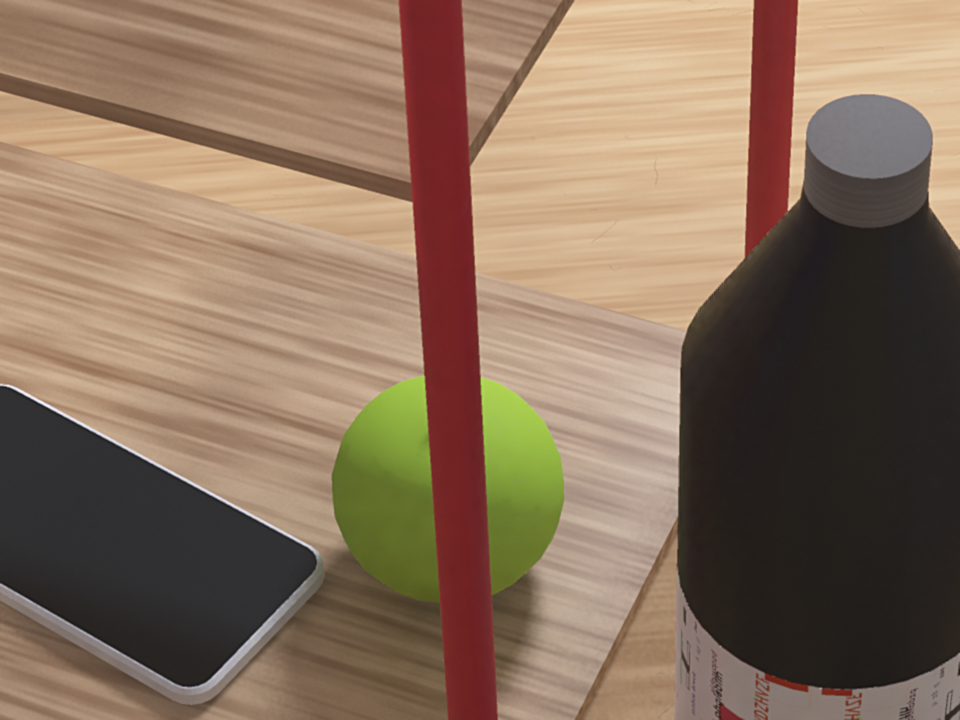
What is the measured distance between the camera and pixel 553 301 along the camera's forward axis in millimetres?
1137

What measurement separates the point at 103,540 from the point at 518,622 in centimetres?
14.4

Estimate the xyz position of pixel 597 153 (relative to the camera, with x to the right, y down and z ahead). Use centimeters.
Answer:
(4.5, -7.9, 120.2)

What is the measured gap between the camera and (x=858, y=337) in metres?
0.754

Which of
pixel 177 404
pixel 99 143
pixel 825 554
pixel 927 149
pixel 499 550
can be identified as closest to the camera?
pixel 927 149

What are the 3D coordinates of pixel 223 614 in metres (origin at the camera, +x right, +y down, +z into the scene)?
(-0.085, 0.084, 1.029)

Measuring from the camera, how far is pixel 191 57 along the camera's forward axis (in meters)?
0.783

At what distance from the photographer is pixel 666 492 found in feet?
3.514

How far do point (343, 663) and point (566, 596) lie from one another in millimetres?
78

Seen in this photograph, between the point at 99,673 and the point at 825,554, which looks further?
the point at 99,673

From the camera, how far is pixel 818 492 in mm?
769

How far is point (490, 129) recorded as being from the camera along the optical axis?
0.767 meters

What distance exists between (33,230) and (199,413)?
118 mm

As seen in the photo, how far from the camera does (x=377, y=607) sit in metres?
1.040

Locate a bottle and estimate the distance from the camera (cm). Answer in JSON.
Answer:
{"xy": [827, 448], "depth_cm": 76.4}

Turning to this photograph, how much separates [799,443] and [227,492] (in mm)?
354

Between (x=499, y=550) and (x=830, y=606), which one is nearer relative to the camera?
(x=830, y=606)

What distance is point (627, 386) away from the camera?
1.106 metres
